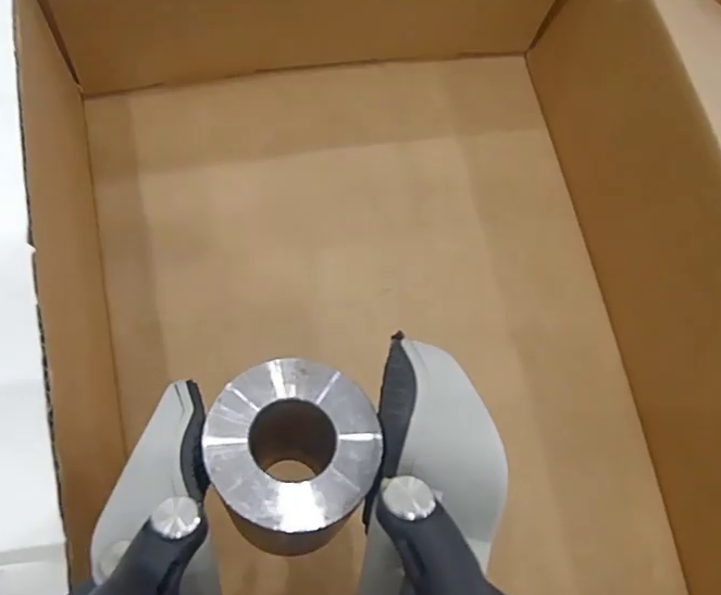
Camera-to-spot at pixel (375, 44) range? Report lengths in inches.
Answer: ~9.3 inches
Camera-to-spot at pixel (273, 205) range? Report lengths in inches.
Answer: ~8.5 inches
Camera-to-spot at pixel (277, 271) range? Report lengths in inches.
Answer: ~8.1 inches
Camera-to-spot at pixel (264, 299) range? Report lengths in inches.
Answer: ~7.9 inches
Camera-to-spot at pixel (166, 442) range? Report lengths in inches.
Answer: ~3.9 inches
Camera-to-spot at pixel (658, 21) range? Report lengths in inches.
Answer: ~7.7 inches
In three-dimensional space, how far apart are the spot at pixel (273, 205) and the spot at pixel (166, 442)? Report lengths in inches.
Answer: ~5.3 inches
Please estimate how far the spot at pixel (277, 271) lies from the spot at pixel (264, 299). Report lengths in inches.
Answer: ~0.5 inches
